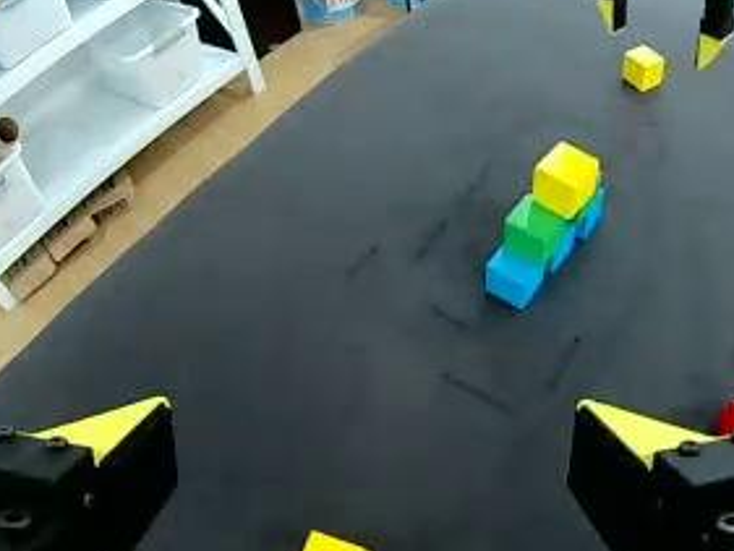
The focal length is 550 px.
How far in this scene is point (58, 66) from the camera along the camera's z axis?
158.9 centimetres

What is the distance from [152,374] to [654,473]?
1.196 ft

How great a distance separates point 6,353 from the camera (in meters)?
1.321

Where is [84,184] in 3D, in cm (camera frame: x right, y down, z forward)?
(-82.3, -24.7, 143.8)

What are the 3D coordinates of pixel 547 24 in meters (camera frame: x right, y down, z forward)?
(0.210, -0.285, 0.564)

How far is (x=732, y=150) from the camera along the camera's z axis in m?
0.409

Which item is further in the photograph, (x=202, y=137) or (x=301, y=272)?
(x=202, y=137)

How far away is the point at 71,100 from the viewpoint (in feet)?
5.487

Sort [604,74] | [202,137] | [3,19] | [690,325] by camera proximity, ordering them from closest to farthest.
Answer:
[690,325] < [604,74] < [3,19] < [202,137]

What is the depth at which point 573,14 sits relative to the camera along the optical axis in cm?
57.0

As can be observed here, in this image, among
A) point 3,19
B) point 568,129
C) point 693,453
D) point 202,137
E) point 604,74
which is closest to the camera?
point 693,453

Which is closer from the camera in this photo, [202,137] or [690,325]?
[690,325]

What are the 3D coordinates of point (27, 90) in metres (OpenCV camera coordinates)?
(-1.168, -0.598, 1.543)

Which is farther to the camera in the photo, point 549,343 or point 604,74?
point 604,74

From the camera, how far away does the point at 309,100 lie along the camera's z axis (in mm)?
539

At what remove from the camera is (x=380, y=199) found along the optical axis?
0.444 meters

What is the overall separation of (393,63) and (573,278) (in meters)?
0.317

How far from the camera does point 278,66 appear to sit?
1.886m

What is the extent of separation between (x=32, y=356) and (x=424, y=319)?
1.061 feet

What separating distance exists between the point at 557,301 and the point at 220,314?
0.242 metres

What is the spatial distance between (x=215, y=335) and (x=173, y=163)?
4.673ft

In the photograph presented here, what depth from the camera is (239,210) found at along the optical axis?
1.513 ft

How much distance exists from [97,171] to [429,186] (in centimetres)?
133.5
